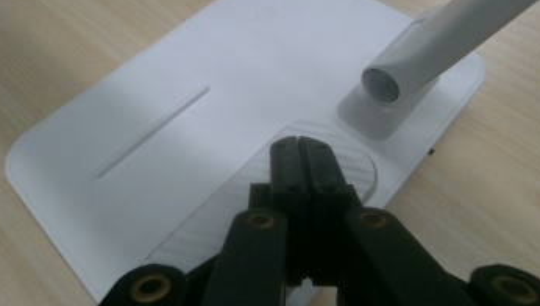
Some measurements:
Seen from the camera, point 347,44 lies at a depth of 15.3cm.
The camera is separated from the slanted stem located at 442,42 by 8.9cm.
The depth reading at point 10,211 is 13.2cm.
